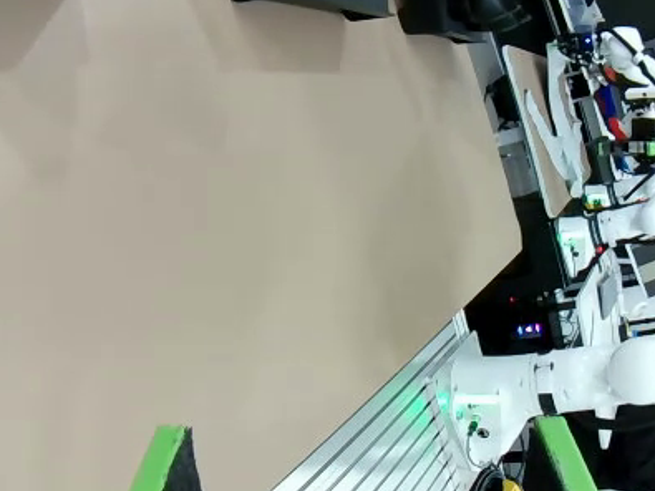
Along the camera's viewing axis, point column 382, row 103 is 744 mm out.
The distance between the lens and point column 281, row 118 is 560 mm.
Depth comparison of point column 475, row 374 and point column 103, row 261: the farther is point column 475, row 374.
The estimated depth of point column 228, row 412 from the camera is 426 mm.
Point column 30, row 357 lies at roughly 308 mm from the camera.
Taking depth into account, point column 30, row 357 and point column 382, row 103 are 551 mm apart.
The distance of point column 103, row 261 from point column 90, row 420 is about 100 mm.
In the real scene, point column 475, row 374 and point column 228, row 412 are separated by 704 mm, point to point.
